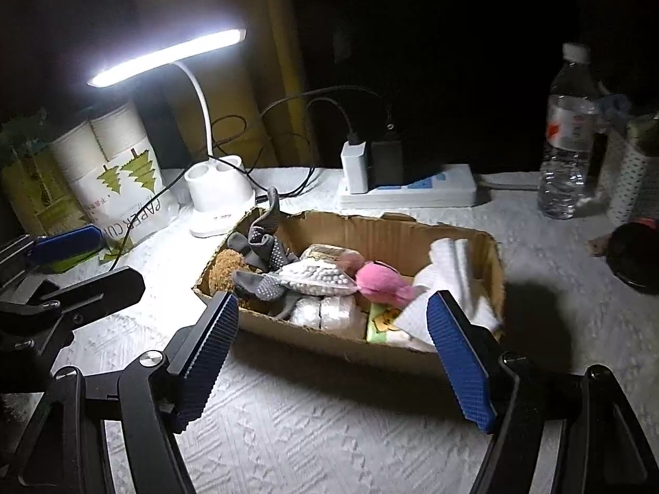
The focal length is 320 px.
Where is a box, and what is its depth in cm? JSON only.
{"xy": [396, 240], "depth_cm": 31.7}
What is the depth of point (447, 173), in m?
0.439
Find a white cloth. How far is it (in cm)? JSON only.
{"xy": [448, 271], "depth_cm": 25.0}
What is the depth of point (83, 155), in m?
0.343
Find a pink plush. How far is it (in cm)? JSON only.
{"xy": [382, 282], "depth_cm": 26.3}
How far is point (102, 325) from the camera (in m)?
0.317
